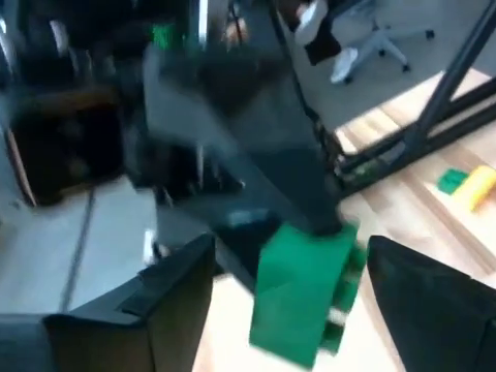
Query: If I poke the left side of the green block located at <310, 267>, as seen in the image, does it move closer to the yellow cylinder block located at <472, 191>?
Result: yes
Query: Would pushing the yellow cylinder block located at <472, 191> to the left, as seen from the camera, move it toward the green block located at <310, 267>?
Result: yes
